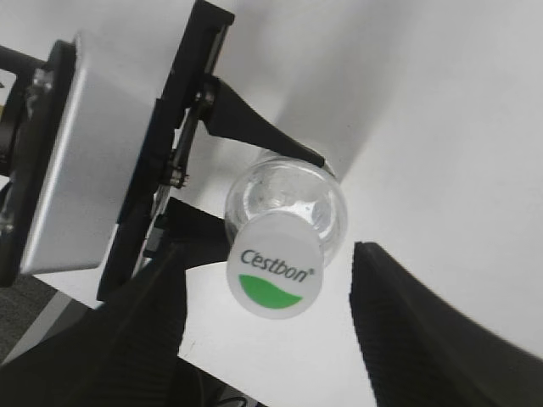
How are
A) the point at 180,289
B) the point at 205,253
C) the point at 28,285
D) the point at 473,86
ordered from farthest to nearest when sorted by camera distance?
the point at 28,285, the point at 473,86, the point at 205,253, the point at 180,289

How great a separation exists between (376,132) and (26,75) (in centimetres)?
21.3

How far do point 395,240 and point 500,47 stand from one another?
0.485 feet

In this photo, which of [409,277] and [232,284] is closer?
[409,277]

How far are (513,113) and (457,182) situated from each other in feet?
0.190

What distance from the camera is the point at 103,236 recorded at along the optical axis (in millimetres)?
137

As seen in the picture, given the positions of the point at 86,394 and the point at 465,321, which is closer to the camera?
the point at 86,394

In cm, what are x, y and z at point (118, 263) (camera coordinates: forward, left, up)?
(22.4, 8.3, -4.0)

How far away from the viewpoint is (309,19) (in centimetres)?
28.5

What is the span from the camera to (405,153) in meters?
0.296

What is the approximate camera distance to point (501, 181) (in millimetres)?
293

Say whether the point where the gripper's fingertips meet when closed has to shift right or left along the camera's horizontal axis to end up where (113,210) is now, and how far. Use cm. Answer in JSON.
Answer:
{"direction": "left", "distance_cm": 5.1}

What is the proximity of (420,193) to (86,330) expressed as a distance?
0.265 meters

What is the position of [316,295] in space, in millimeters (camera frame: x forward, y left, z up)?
(141, -15, -36)

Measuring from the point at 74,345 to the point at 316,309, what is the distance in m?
0.273

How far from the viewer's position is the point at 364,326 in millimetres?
108

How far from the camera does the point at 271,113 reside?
30.1 cm

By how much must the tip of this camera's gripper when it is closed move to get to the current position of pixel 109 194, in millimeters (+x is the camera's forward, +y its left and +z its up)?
(11, 51, 23)

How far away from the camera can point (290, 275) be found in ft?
0.459

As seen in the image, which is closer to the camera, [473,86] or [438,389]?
[438,389]

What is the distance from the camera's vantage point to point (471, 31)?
0.904 feet

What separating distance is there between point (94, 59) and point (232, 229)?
0.340 feet

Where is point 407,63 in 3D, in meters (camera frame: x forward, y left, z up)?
(0.284, -0.091, 0.085)

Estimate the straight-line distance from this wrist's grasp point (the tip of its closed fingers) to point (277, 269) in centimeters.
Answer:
1.9

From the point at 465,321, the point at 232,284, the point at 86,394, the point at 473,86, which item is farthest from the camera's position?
the point at 473,86

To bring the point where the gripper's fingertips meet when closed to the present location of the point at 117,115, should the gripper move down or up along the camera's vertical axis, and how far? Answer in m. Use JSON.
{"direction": "up", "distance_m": 0.047}

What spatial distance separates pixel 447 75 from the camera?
0.927 feet
